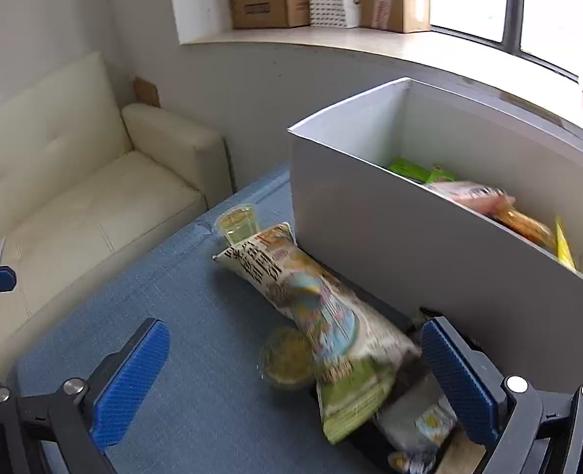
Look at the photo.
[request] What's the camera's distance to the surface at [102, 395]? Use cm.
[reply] About 6.2 centimetres.
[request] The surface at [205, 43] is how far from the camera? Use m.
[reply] About 0.597 metres.
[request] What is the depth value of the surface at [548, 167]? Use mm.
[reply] About 229 millimetres.
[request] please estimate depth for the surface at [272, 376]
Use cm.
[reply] About 20.3 centimetres.
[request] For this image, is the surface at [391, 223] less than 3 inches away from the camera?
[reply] No.
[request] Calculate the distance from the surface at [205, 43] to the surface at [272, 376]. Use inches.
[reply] About 28.2 inches.
